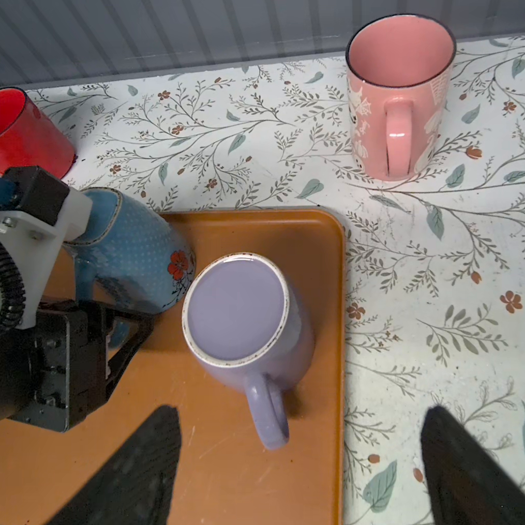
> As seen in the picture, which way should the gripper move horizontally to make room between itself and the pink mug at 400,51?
Left
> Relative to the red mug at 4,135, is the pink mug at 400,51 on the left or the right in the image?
Right
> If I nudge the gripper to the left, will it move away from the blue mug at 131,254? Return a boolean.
False
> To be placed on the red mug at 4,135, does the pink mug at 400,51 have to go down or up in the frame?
Down
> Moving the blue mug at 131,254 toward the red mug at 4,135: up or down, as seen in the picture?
Up
